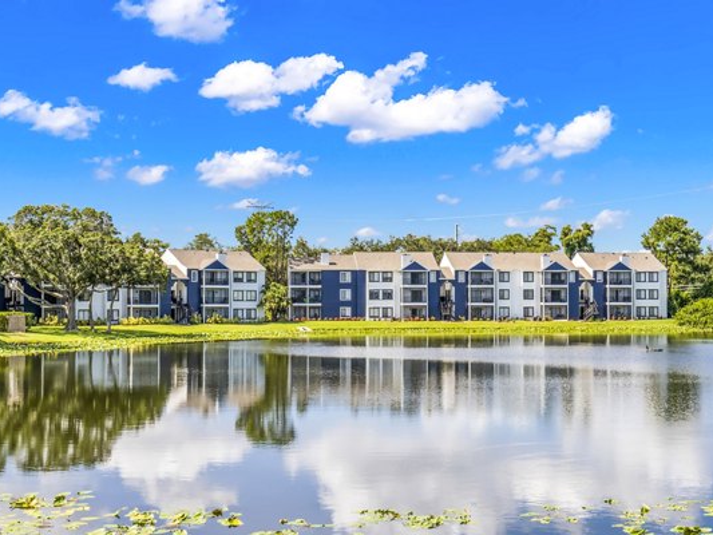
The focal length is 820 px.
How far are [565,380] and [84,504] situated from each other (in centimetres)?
2841

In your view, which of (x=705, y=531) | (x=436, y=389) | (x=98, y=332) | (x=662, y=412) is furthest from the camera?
(x=98, y=332)

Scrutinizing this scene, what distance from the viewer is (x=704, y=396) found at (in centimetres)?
3418

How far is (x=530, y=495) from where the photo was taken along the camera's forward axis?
17881mm

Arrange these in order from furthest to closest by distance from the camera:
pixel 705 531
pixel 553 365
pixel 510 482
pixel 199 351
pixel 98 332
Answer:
pixel 98 332 → pixel 199 351 → pixel 553 365 → pixel 510 482 → pixel 705 531

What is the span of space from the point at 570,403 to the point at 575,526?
17164mm

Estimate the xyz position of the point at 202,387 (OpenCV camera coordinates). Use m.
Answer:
(-7.13, 5.55, 37.87)

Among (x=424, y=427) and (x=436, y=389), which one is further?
(x=436, y=389)

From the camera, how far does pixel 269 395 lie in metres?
34.9

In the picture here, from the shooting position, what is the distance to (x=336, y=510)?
55.0ft

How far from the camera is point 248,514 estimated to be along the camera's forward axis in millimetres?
16456

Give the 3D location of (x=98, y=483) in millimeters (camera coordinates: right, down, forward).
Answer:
(-5961, 4990, 18841)

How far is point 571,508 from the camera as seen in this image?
16806 mm

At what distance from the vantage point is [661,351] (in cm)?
6032

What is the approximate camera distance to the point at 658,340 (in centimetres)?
7585

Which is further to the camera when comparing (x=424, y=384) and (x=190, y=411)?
(x=424, y=384)

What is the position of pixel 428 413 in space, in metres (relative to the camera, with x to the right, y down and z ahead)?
(2.61, 5.29, 29.51)

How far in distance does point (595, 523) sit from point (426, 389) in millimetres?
21060

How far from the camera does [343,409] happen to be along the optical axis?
100 ft

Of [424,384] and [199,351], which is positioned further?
[199,351]

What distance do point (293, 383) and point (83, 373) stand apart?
11.9 meters

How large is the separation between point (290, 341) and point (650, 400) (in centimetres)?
4605

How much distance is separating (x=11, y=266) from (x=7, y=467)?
60701mm
